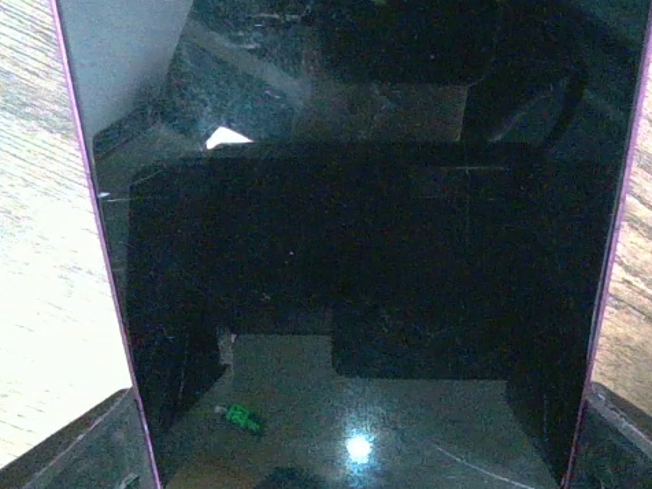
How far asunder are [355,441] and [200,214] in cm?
4.2

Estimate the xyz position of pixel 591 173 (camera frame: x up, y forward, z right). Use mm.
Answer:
(9, 65, 33)

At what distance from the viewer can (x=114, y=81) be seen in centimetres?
6.8

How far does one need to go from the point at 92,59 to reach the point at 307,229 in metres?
0.03

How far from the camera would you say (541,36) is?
0.198 ft

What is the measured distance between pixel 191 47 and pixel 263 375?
47 mm

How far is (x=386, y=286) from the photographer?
0.07 metres

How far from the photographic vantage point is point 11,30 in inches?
5.37

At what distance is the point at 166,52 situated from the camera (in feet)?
0.22

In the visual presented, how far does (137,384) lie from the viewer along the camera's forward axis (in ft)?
0.28

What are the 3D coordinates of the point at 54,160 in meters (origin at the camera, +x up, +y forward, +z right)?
(0.023, 0.147, -0.073)

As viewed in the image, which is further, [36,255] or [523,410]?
[36,255]

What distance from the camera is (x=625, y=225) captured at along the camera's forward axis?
0.547 ft

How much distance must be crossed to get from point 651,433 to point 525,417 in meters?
0.02

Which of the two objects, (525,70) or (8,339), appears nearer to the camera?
(525,70)

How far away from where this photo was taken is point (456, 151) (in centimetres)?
6.6

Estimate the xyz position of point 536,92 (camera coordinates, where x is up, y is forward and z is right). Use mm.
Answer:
(18, 63, 25)

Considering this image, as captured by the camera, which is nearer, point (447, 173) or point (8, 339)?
point (447, 173)

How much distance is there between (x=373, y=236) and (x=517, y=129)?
0.075 feet

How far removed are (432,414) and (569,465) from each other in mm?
20

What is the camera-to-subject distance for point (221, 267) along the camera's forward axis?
0.246ft
